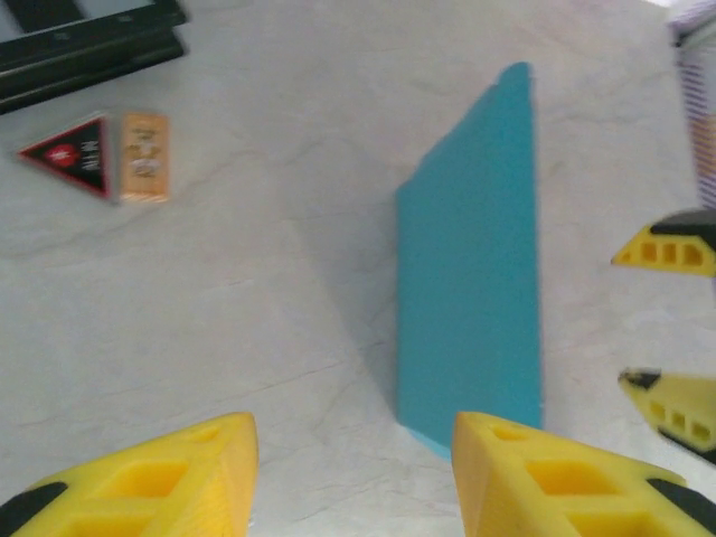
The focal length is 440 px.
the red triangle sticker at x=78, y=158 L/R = left
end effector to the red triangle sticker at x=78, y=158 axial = 0.226 meters
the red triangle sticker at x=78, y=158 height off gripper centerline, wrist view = up: 0.012 meters
